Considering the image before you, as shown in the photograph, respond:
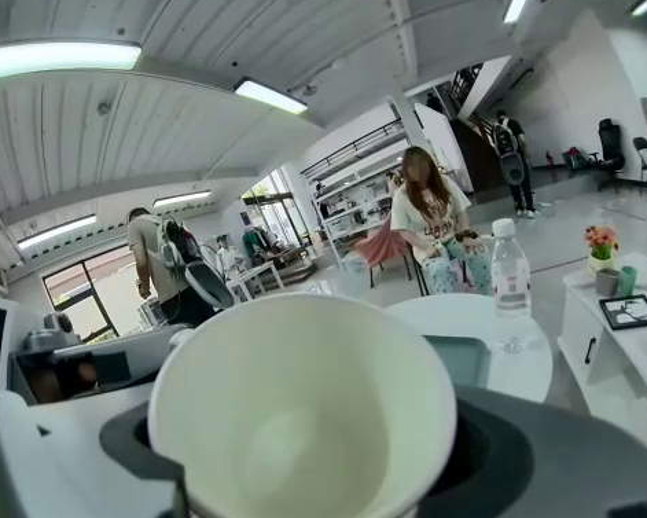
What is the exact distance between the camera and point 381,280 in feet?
8.75

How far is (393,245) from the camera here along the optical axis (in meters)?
2.32

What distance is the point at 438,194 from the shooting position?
1290 mm

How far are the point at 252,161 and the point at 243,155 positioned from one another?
1.369ft

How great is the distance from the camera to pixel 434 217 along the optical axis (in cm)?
130.5

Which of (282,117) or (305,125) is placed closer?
(282,117)

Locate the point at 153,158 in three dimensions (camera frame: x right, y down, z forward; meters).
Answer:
(-2.335, -1.485, 2.228)

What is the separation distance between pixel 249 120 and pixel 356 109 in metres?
1.98

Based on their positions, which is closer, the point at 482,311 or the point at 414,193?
the point at 482,311

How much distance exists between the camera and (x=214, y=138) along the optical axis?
266.3cm

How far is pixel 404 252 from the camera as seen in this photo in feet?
7.57

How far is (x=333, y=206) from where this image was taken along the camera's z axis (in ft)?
13.38

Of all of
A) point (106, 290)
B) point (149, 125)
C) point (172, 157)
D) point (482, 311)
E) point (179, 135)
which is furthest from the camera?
point (106, 290)

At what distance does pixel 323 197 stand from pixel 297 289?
182.4 cm

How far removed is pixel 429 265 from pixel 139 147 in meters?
3.31

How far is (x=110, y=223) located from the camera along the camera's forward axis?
288.4 centimetres

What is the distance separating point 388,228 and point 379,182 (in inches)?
58.49

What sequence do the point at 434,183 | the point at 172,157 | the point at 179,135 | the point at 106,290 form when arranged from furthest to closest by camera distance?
the point at 106,290 > the point at 172,157 > the point at 179,135 > the point at 434,183

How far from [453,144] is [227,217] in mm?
6216

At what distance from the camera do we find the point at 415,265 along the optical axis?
172.6cm

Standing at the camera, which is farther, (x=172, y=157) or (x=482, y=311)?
(x=172, y=157)

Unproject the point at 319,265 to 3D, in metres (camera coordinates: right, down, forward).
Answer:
(-0.093, 0.161, 4.902)

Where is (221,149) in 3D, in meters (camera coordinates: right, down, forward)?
(-1.651, -1.887, 3.044)
